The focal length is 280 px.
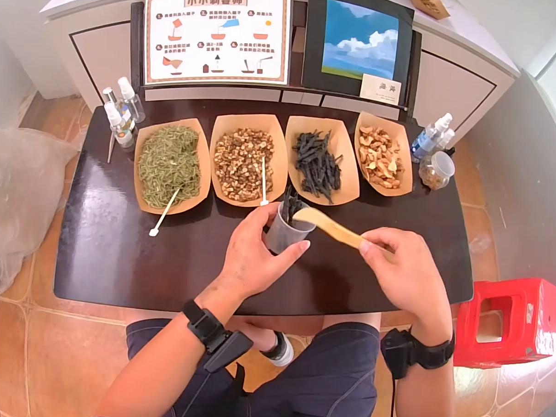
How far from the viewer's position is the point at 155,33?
0.451 metres

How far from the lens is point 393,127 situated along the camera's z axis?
0.528 meters

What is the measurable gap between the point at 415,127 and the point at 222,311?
0.585 m

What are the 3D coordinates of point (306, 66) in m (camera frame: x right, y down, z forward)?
(0.066, -0.289, 0.522)

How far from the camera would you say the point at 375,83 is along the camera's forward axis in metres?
0.547

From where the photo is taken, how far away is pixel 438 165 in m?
0.472

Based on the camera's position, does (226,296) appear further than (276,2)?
No

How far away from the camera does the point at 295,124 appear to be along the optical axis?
477 millimetres

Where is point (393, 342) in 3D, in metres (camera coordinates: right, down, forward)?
(0.136, 0.145, 0.272)

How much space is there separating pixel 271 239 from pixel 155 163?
216 mm

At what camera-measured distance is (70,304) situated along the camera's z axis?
0.813m

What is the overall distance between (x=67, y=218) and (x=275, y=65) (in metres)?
0.492

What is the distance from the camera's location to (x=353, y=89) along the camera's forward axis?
21.74 inches

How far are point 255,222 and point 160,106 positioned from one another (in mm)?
824

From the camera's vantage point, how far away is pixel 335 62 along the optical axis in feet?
1.709

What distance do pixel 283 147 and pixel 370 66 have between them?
0.959ft

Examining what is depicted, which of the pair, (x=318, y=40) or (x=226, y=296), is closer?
(x=226, y=296)

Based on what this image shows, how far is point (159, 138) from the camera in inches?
16.90

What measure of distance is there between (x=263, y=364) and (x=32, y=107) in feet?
5.700

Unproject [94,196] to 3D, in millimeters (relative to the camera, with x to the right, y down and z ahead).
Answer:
(-306, -26, 403)
